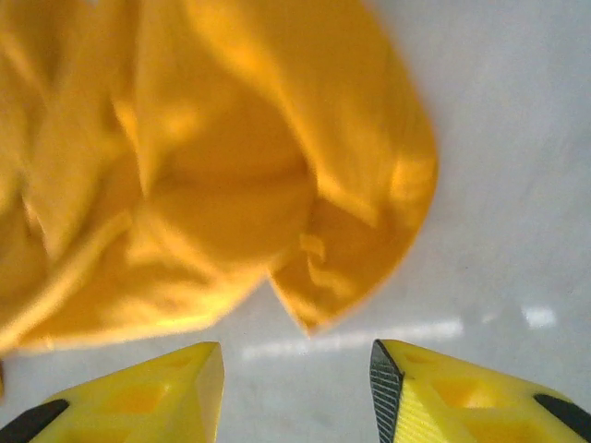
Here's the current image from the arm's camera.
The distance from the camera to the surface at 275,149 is 21 cm.
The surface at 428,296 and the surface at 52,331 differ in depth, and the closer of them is the surface at 428,296.
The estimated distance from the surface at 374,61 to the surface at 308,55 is 3 cm.
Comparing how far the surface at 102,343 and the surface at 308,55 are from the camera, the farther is the surface at 102,343.
